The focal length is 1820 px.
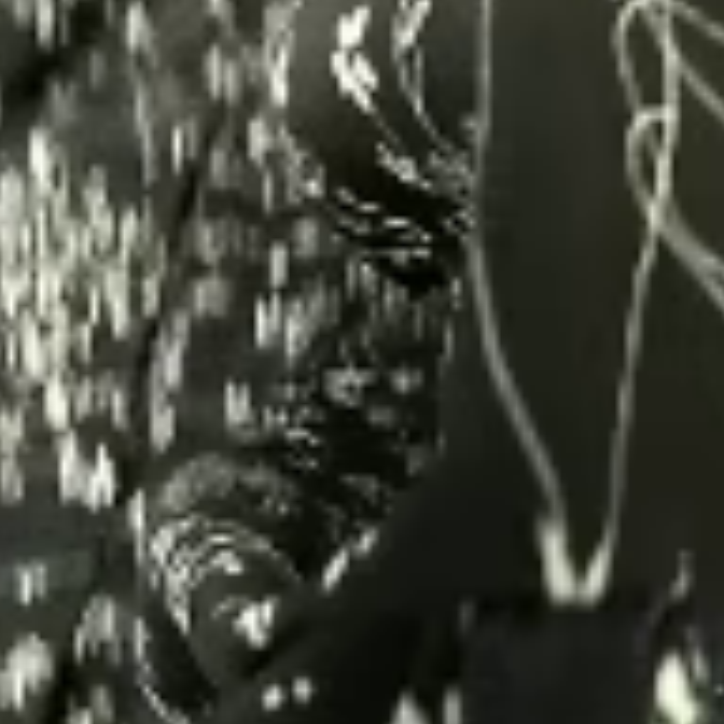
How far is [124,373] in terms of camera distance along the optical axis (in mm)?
391

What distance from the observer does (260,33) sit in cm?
43.4

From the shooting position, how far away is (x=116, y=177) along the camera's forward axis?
1.338ft

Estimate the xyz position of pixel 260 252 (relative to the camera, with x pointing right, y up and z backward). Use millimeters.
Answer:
(-23, 24, -411)

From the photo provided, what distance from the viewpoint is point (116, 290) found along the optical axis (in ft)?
1.30

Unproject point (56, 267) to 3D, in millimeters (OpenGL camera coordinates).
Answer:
(-65, 20, -396)

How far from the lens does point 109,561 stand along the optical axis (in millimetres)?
380

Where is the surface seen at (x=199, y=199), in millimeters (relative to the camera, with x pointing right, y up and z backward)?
(-36, 36, -412)

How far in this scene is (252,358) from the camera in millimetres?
403

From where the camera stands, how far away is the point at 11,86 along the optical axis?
41.2 centimetres

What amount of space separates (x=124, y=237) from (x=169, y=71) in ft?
0.15

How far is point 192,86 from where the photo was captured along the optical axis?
1.394 ft

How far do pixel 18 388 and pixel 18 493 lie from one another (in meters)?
0.02

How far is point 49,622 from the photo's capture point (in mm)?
374
